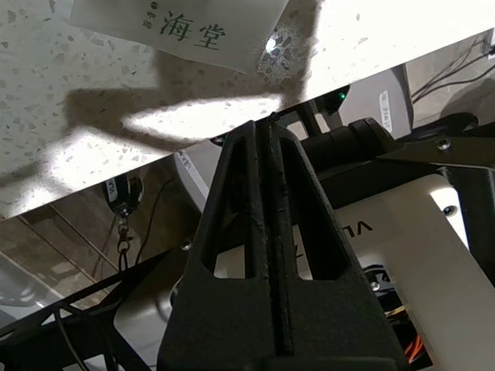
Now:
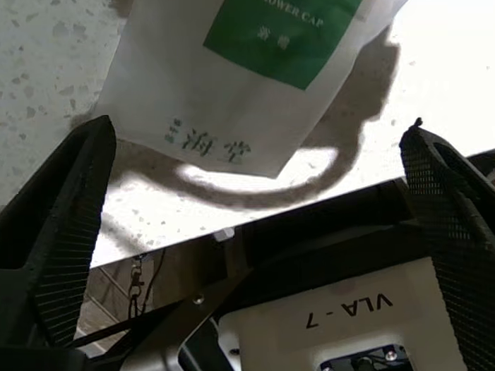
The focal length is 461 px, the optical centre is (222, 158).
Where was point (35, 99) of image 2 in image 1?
[15, 1]
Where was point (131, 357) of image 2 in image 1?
[125, 304]
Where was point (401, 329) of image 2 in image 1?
[382, 249]
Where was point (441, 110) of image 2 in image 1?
[402, 2]
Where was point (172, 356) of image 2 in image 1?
[164, 299]
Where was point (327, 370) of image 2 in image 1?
hidden
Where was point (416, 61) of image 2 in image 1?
out of view
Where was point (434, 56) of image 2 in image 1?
out of view
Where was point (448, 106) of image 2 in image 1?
out of view
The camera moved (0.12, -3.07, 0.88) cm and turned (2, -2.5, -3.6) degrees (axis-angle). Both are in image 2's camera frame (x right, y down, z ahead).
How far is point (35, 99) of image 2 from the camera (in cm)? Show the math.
Match in image 1: (15, 1)
Lens distortion: small
With the camera's turn undone = (15, 1) rotated by (-2, 2.5, 3.6) degrees = (50, 10)
Parallax in y = 10 - 99 = -89 px
Pixels from centre = 10 - 158 = -148 px
Depth = (focal length * move down - pixels from centre * move ahead) / parallax = (461 * (-3.07) - (-148) * 0.88) / (-89) = (-1415.27 - (-130.24)) / (-89) = -1285.03 / (-89) = 14.4 cm
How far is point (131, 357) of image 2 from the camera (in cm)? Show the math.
Match in image 1: (125, 304)
Lens distortion: small
With the camera's turn undone = (125, 304) rotated by (-2, 2.5, 3.6) degrees = (135, 315)
Parallax in y = 315 - 357 = -42 px
Pixels from centre = 315 - 158 = 157 px
Depth = (focal length * move down - pixels from centre * move ahead) / parallax = (461 * (-3.07) - 157 * 0.88) / (-42) = (-1415.27 - 138.16) / (-42) = -1553.43 / (-42) = 37.0 cm
